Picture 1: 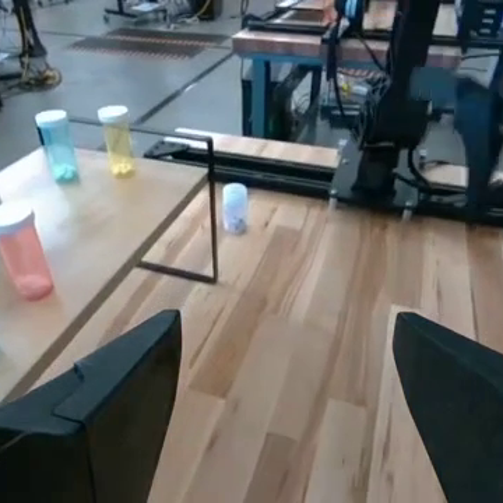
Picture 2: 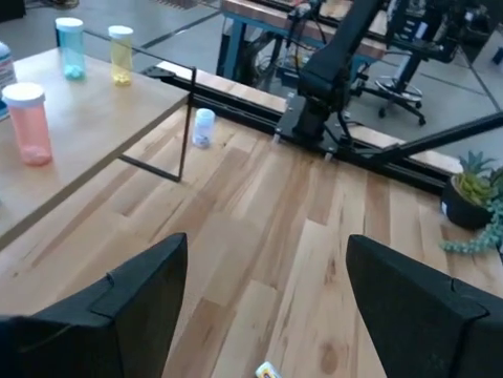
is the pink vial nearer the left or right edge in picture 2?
left
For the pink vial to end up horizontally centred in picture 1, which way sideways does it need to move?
right
